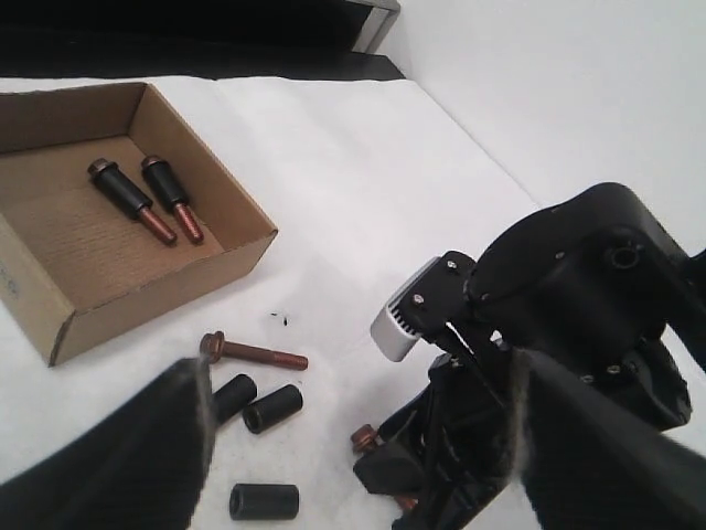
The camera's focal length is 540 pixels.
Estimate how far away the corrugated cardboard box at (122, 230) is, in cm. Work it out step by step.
Physical span ≈ 15.6 cm
Opposite edges: (55, 91), (163, 313)
Span in pixels = √((163 - 55)² + (313 - 91)²) = 247 px
Depth = focal length × physical span / span in pixels = 540 × 15.6 / 247 = 34.1 cm
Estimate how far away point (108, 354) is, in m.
0.306
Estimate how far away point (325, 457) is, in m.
0.336
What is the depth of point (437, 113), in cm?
77.3
